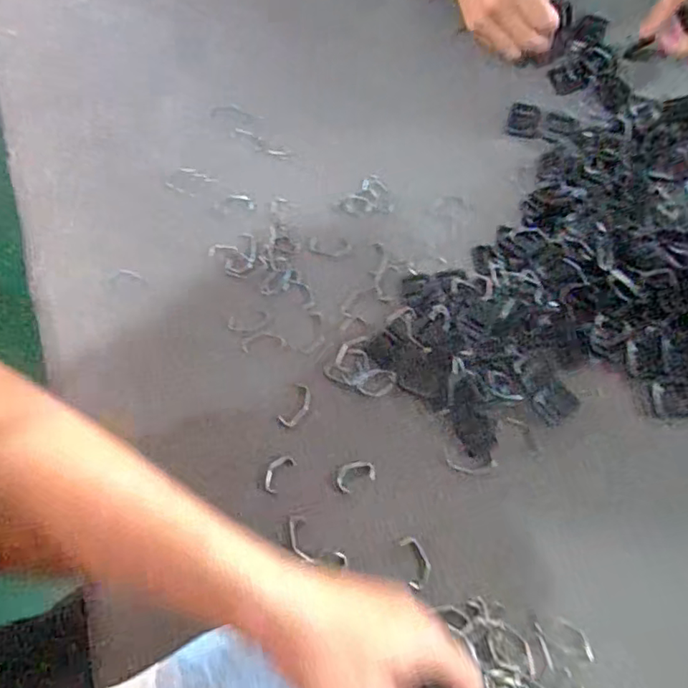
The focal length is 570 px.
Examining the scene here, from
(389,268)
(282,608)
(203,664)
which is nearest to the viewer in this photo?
(282,608)

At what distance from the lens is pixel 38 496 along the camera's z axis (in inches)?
9.07

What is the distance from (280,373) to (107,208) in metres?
0.242

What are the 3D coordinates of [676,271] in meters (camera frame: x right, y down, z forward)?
(0.286, -0.063, 0.489)

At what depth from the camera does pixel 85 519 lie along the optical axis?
23.7cm

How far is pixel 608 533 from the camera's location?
1.469ft

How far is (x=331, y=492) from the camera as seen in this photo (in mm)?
460

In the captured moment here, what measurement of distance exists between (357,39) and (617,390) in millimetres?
482

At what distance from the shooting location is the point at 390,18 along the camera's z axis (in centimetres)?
64.9

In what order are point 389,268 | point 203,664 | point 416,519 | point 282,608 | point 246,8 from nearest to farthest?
point 282,608 < point 203,664 < point 416,519 < point 389,268 < point 246,8

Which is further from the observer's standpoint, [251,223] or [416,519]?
[251,223]

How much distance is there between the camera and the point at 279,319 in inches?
20.02

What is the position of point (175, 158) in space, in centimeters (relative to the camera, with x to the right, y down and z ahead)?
(-17.0, -18.7, 57.3)

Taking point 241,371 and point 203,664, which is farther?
point 241,371

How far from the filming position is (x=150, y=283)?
20.67 inches

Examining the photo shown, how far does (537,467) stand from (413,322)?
0.157m

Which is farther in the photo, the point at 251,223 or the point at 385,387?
the point at 251,223

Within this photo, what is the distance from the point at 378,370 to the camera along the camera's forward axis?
48.8 cm

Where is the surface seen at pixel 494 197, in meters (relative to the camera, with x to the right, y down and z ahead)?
(0.142, -0.138, 0.537)

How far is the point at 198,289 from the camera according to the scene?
521 millimetres

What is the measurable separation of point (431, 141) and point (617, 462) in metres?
0.371

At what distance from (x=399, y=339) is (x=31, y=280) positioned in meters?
0.334

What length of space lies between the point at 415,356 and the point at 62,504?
314mm
